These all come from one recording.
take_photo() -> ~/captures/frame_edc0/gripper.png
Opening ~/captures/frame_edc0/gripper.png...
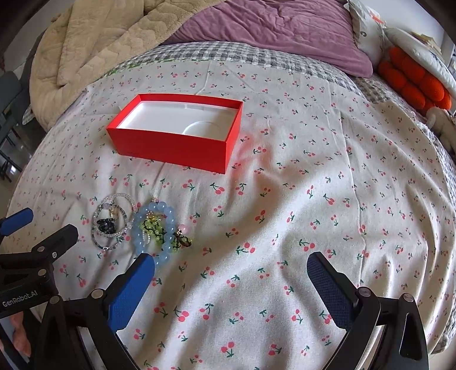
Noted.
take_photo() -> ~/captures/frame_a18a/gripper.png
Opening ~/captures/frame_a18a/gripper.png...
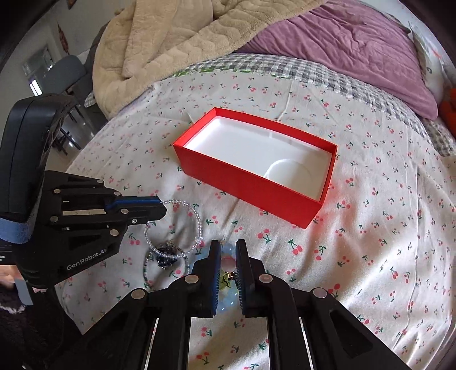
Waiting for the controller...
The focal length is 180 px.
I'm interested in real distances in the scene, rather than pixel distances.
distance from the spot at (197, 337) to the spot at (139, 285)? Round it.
9 centimetres
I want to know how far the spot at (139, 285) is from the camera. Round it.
17 centimetres
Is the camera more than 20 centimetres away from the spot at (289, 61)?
yes
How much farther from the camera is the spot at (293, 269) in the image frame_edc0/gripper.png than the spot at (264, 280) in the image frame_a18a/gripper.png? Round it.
9 centimetres
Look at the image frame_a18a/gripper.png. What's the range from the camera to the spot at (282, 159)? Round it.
19 centimetres
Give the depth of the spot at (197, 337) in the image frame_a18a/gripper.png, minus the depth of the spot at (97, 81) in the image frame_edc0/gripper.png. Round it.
-26 centimetres
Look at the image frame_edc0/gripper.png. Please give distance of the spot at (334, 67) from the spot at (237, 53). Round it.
35 centimetres
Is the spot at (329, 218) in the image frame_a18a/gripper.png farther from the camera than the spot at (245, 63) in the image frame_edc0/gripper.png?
no
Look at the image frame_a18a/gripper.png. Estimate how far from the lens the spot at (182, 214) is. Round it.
21 centimetres
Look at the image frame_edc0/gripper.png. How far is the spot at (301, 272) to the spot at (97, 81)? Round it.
68 centimetres
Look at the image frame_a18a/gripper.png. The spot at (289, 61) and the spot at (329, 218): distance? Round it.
44 centimetres
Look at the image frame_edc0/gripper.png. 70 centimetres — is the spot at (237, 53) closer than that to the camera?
yes
